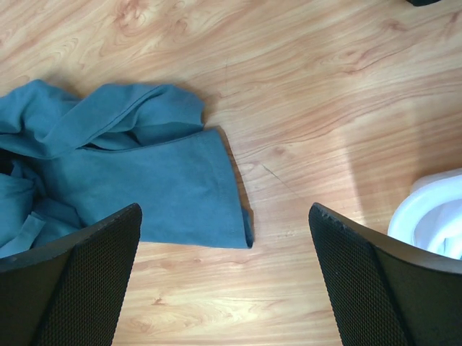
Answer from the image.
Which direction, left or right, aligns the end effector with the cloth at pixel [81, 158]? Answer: left
